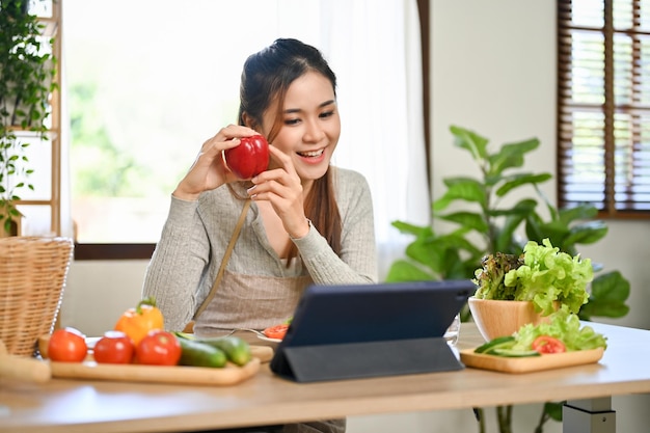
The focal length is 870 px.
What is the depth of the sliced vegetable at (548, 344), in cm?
147.9
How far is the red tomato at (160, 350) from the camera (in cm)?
129.6
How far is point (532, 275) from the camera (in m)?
1.638
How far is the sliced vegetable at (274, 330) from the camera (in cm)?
176.1
